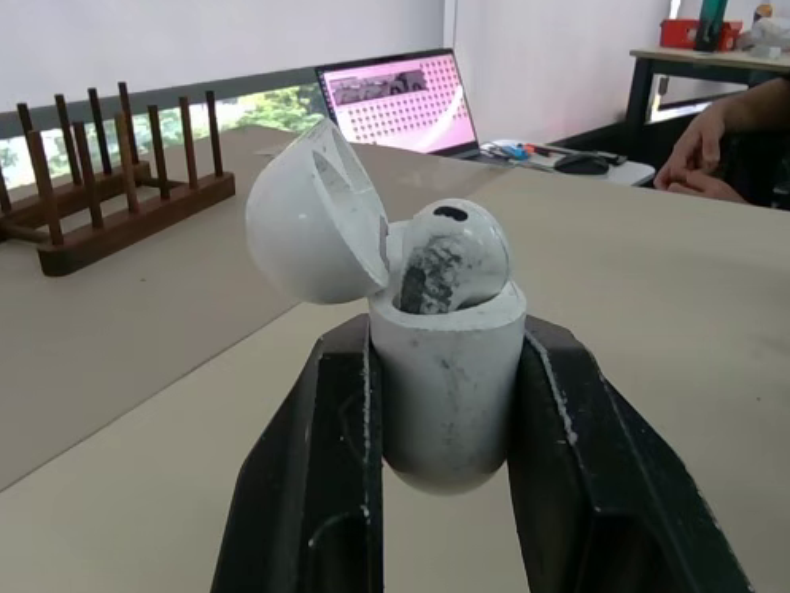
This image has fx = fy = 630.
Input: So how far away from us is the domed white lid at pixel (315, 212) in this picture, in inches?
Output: 2.8 inches
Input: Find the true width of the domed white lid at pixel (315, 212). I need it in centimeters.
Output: 1.8 centimeters
